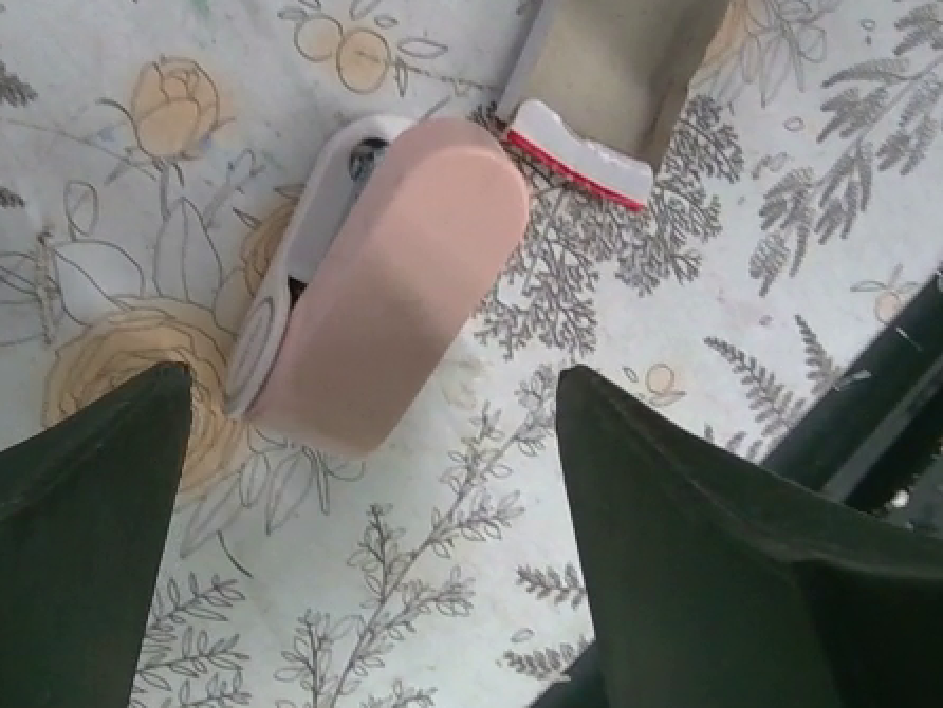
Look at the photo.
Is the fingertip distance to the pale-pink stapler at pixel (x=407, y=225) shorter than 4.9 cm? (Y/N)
Y.
